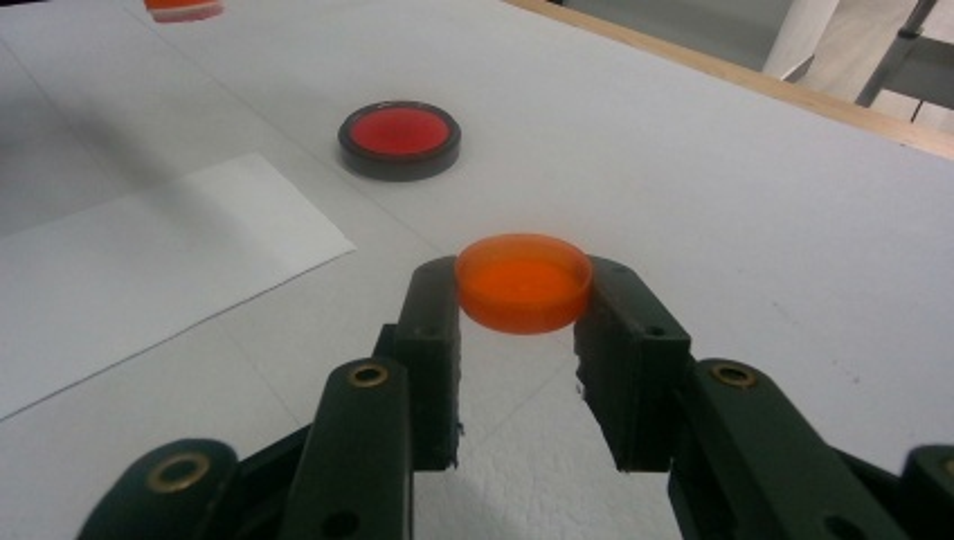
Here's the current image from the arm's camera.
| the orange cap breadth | 0.023m. |
